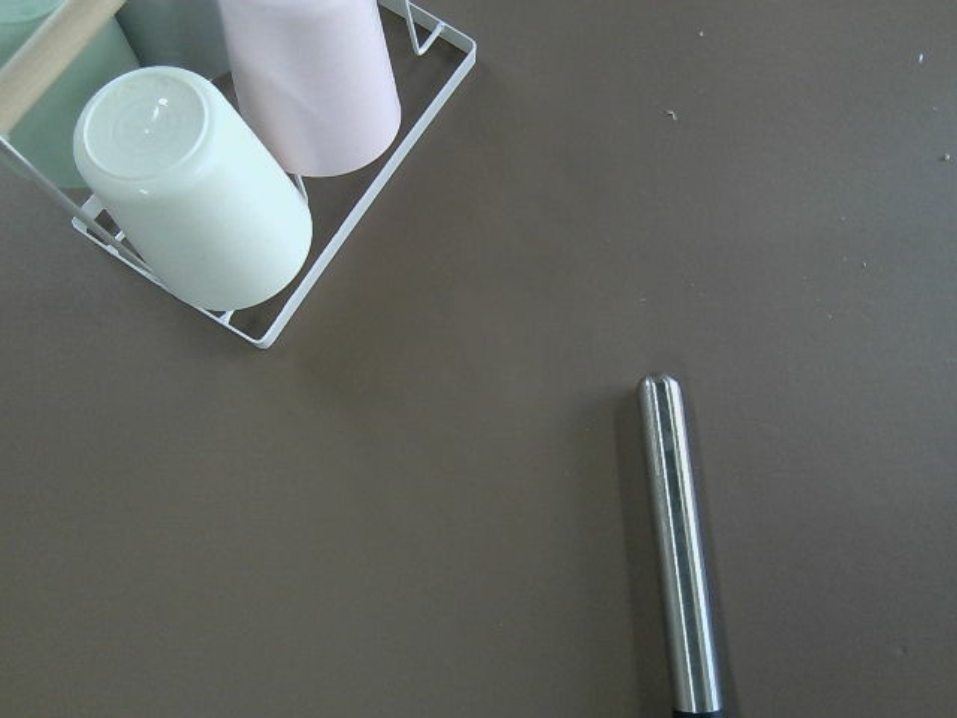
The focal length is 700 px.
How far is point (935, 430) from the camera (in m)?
0.401
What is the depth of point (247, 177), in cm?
26.4
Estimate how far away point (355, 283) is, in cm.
40.4
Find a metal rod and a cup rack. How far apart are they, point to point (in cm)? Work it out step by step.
Metal rod: at (696, 687), depth: about 34.9 cm
Cup rack: at (426, 29), depth: about 43.9 cm
Gap across the image: about 40.0 cm
Depth gap = 43.9 - 34.9 = 9.0 cm
Total distance = sqrt(gap across the image^2 + depth gap^2) = sqrt(40.0^2 + 9.0^2) = 41.0 cm
